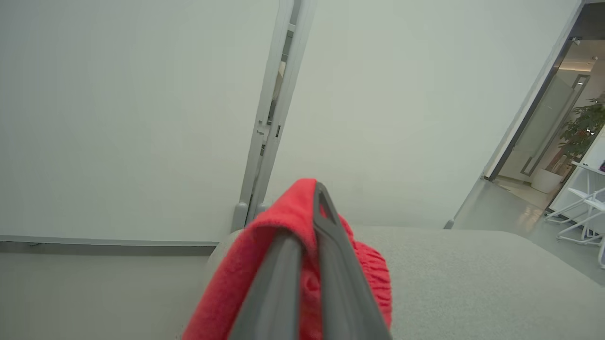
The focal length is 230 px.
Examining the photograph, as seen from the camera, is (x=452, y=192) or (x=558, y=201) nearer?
(x=452, y=192)

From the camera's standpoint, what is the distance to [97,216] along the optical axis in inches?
24.54

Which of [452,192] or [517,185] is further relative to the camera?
[517,185]

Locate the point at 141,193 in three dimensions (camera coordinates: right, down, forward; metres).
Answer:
(-0.444, 0.066, 0.634)

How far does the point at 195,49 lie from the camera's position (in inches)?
21.06

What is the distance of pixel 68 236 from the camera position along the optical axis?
621 millimetres

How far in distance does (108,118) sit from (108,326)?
1.594 feet

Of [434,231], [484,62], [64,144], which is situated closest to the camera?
[64,144]

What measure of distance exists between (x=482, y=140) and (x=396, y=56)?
60.1 cm

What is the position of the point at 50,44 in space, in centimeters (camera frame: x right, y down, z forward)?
(-51.8, -25.8, 44.5)

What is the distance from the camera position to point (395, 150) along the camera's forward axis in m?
0.845

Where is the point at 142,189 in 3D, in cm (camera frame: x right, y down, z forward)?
(-43.7, 5.6, 63.1)

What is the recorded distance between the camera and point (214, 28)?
1.733 ft

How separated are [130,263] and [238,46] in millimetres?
687

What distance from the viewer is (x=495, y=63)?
81.5cm

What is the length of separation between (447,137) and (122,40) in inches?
41.61

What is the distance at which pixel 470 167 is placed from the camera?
1.021m

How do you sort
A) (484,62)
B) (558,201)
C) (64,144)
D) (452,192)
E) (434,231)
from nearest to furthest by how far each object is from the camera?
(64,144) < (434,231) < (484,62) < (452,192) < (558,201)

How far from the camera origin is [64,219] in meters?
0.598

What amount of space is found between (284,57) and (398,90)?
0.385m

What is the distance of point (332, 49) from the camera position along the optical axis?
2.059 feet

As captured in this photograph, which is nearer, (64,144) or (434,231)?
(64,144)

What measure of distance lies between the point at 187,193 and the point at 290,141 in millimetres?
340
